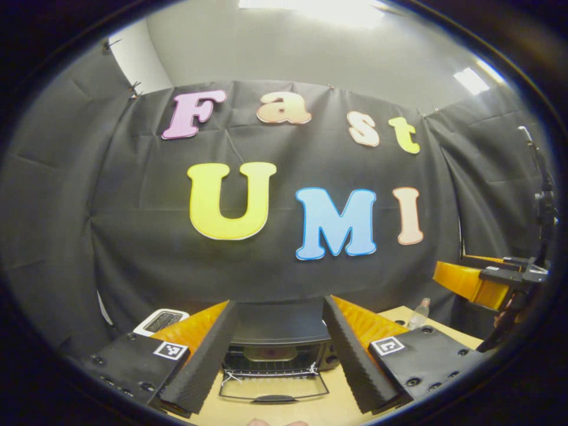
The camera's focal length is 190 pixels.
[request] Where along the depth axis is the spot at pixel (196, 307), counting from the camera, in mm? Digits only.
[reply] 638
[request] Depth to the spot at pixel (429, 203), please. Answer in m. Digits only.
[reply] 0.860
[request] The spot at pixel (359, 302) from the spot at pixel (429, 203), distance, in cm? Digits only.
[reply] 73.7
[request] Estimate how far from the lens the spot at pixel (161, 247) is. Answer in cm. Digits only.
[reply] 63.4
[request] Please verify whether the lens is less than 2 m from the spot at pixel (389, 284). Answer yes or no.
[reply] Yes.
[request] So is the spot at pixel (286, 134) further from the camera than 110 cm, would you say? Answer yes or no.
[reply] No.
